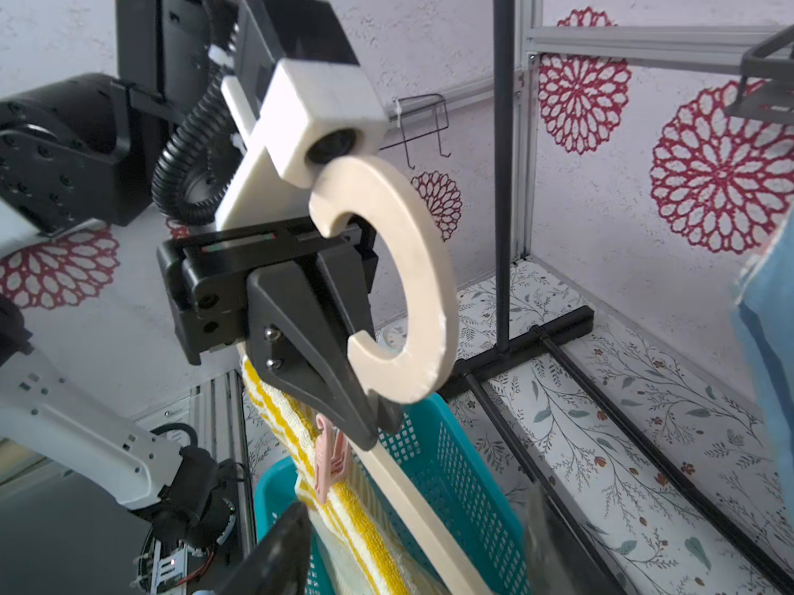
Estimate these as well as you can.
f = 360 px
Would you say the yellow-striped towel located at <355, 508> is less than 6 centimetres from the gripper's fingertips?
no
how far sideways is the pink clothespin located at <330, 445> from the tool tip
No need to be exact. Write numbers in words.
left: five centimetres
remaining end effector advance to the pink clothespin located at <330, 445>? No need to be exact. Write numbers in words.
ten centimetres
